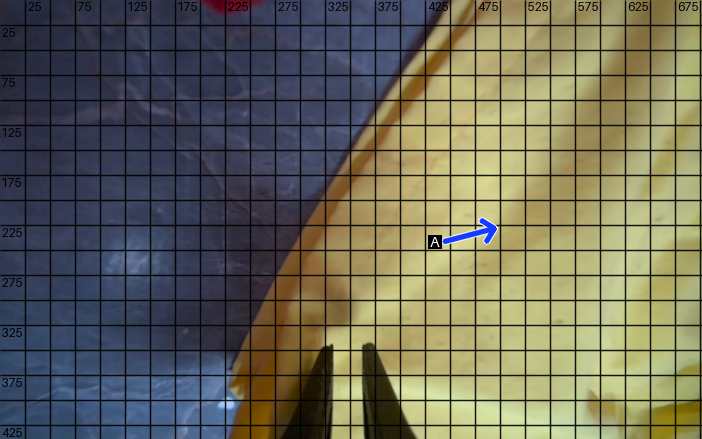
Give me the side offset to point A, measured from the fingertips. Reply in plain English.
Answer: The sideways correction needed to align the end effector with point A is 0.060 metres to the right.
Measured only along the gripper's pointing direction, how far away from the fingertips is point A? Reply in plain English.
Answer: The along-axis distance from the fingertips to point A works out to 0.026 metres.
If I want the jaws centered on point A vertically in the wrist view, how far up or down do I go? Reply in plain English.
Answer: From the hand camera's perspective, point A is offset from the gripper centerline by 0.039 metres up.
